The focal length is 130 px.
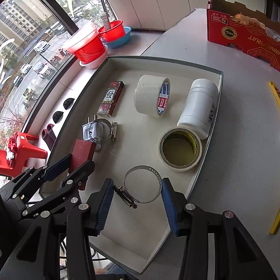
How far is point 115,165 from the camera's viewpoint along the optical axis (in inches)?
7.03

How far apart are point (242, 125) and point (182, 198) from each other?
0.484 feet

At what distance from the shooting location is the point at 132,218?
0.152 m

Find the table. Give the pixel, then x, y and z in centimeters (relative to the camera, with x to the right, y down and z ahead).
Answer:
[243, 129], at (14.7, -1.8, 14.7)

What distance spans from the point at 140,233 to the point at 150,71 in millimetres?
254

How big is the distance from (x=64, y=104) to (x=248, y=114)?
924 mm

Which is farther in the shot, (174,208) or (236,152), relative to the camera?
(236,152)

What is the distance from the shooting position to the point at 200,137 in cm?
13.3

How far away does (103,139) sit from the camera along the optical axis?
0.189 meters

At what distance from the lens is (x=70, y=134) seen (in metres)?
0.208

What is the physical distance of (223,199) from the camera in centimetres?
13.0

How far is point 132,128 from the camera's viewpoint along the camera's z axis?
0.188 meters

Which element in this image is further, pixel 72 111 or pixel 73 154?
pixel 72 111

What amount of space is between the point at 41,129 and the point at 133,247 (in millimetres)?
1488

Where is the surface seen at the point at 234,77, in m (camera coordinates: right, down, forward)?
(0.167, -0.114, 0.171)

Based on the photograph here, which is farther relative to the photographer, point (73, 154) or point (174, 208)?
point (73, 154)

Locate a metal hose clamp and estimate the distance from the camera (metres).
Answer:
(142, 185), 0.159 metres

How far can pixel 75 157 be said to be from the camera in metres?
0.169

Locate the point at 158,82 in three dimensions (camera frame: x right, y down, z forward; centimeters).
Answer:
(2.0, -6.4, 13.7)
